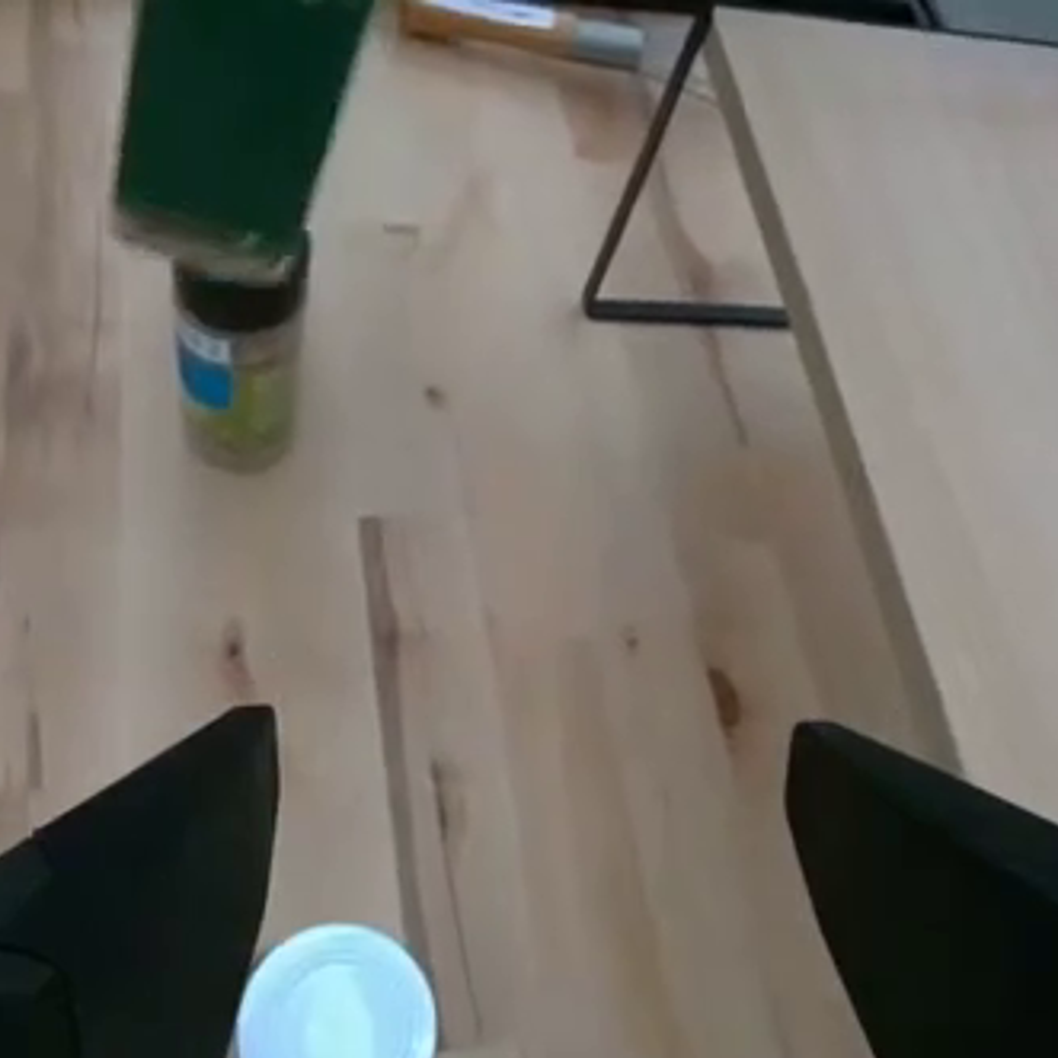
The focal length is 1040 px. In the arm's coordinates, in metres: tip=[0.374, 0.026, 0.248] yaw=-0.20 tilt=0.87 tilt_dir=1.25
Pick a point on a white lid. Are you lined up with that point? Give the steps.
White lid: at (334, 1008)
Going straight down, the gripper lands at: (394, 971)
Gap right in the picture: about -0.014 m
Gap up in the picture: about -0.009 m
Picture right, in the arm's axes = (cos(yaw), sin(yaw)) = (cos(-0.20), sin(-0.20)) = (0.980, -0.199)
Picture up, in the arm's axes = (-sin(yaw), cos(yaw)) = (0.199, 0.980)
Move = gap right * picture right + gap up * picture up = -0.014 * (0.980, -0.199) + (-0.009) * (0.199, 0.980) = (-0.016, -0.006) m
New position = tip + move = (0.374, 0.026) + (-0.016, -0.006) = (0.358, 0.020) m
Length of the move = sqrt((-0.016)^2 + (-0.006)^2) = 0.017 m
Lined up (within 0.02 m)? 0.017 < 0.02, so yes
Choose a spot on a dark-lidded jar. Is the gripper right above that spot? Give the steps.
Dark-lidded jar: at (234, 314)
Going straight down, the gripper lands at: (394, 971)
Gap right in the picture: about -0.056 m
Gap up in the picture: about 0.197 m
Picture right, in the arm's axes = (cos(yaw), sin(yaw)) = (cos(-0.20), sin(-0.20)) = (0.980, -0.199)
Picture up, in the arm's axes = (-sin(yaw), cos(yaw)) = (0.199, 0.980)
Move = gap right * picture right + gap up * picture up = -0.056 * (0.980, -0.199) + 0.197 * (0.199, 0.980) = (-0.016, 0.204) m
New position = tip + move = (0.374, 0.026) + (-0.016, 0.204) = (0.358, 0.230) m
Length of the move = sqrt((-0.016)^2 + 0.204^2) = 0.205 m
Lined up (within 0.02 m)? 0.205 >= 0.02, so no
